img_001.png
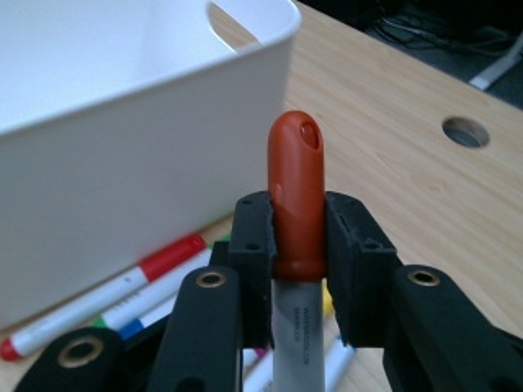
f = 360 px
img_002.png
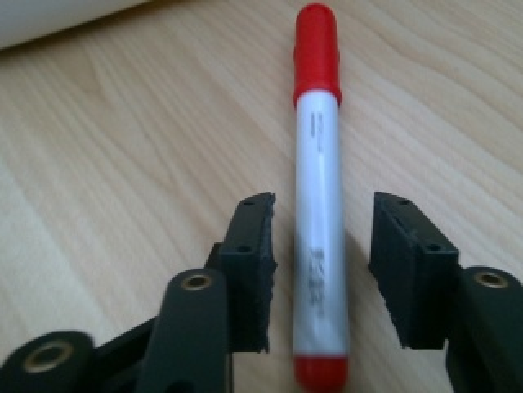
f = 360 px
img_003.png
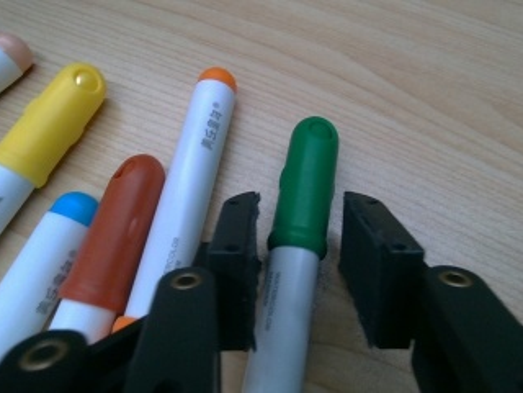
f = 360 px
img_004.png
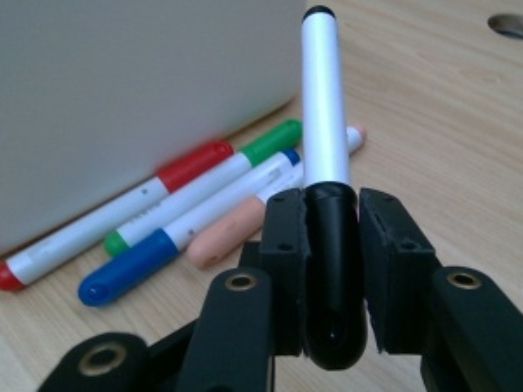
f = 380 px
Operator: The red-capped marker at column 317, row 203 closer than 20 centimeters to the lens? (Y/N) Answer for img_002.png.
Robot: Y
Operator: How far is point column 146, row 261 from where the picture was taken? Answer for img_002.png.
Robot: approximately 11.3 centimeters
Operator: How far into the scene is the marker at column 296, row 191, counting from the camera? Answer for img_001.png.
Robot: approximately 9.4 centimeters
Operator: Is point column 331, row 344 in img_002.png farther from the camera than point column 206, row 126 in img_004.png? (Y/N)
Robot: N
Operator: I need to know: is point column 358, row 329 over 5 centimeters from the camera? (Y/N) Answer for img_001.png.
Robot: Y
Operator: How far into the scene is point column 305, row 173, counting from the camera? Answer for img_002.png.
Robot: approximately 9.7 centimeters
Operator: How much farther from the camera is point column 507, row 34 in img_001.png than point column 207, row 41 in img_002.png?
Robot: 161.3 centimeters
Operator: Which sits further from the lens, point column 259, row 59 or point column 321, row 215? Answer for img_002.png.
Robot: point column 259, row 59
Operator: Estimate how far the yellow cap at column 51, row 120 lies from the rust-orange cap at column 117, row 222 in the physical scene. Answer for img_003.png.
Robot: approximately 4.6 centimeters
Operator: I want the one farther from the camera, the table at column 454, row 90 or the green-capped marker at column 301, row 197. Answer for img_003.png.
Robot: the table
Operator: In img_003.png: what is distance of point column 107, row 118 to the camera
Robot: approximately 13.5 centimeters
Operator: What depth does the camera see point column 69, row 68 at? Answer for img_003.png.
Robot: approximately 12.6 centimeters
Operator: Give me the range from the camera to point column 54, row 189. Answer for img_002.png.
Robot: approximately 12.4 centimeters
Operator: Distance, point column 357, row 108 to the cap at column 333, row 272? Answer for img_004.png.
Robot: approximately 20.3 centimeters
